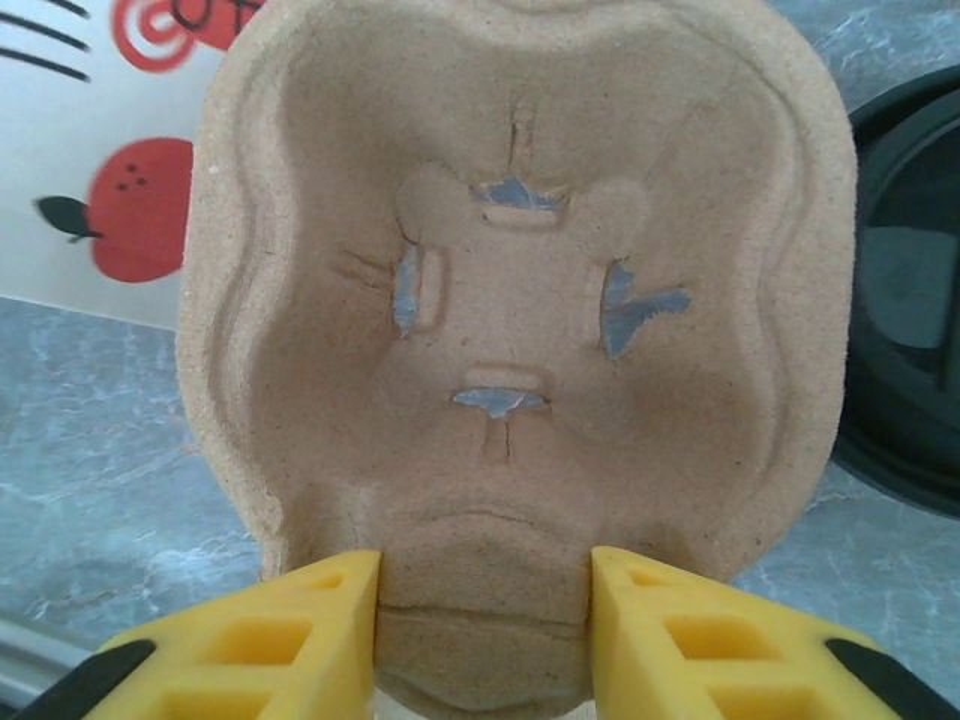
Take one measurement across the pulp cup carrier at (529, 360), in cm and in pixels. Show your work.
True span ~ 10.7 cm
Edge pixels: (177, 360), (843, 360)
Span in pixels = 843 - 177 = 666 px
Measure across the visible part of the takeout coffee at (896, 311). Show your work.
True span ~ 8.1 cm
Edge pixels: (896, 86), (896, 497)
Span in pixels = 497 - 86 = 411 px
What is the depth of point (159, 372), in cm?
25.7
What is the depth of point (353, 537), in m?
0.10
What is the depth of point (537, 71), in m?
0.11
